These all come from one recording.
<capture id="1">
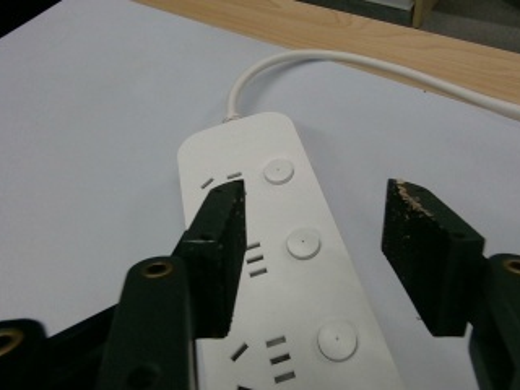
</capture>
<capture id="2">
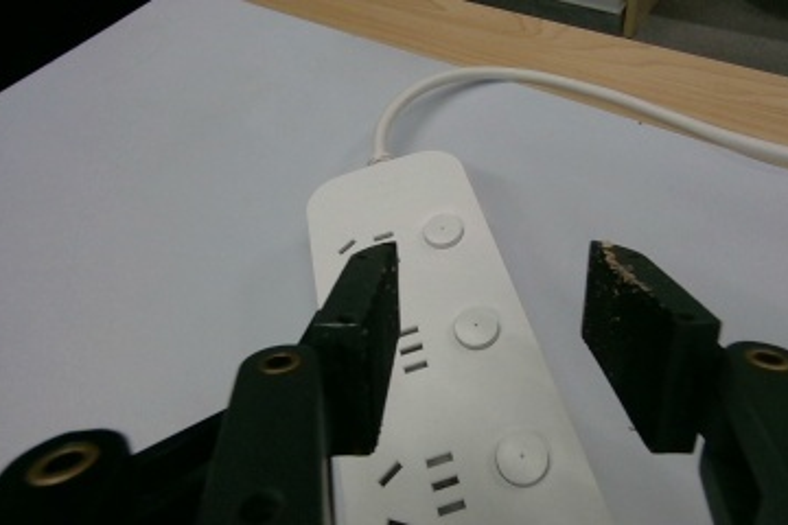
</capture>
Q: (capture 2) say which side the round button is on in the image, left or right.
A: right
